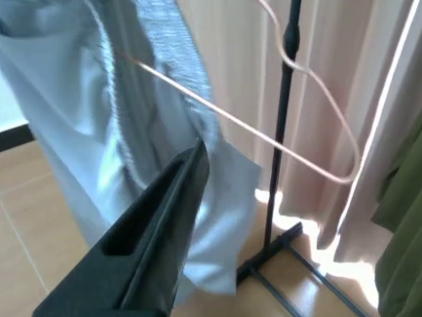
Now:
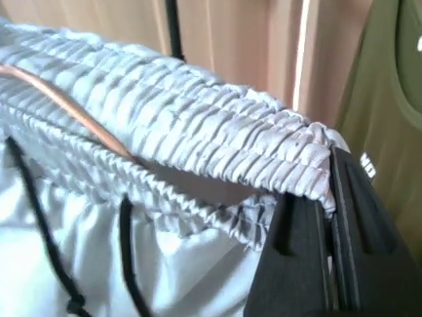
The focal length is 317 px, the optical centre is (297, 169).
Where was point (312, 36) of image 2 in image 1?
out of view
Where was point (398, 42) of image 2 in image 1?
out of view
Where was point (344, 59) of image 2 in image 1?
out of view
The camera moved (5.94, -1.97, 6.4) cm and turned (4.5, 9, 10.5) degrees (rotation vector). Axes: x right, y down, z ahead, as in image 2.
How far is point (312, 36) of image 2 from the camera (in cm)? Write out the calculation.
Match in image 1: out of view, so can't triangulate
Estimated depth ≈ 55.9 cm
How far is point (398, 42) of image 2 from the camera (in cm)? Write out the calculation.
Match in image 1: out of view, so can't triangulate
Estimated depth ≈ 36.6 cm
